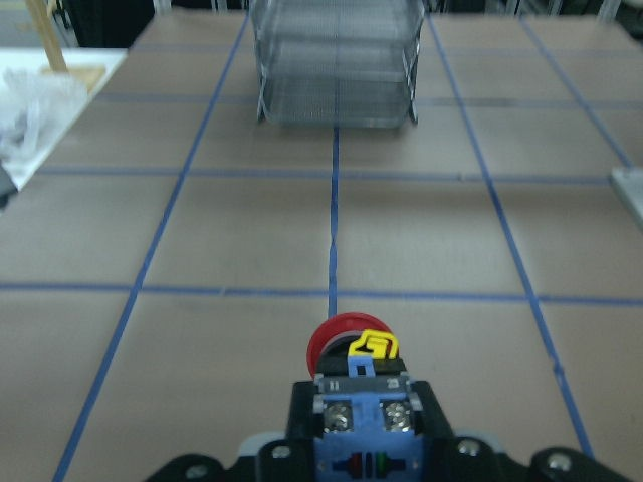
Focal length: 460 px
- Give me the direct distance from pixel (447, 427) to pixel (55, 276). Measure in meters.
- 0.568 m
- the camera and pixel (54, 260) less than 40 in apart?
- yep
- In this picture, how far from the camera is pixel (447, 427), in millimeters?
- 126 mm
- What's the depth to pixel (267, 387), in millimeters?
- 459 mm
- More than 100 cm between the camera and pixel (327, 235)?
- nope
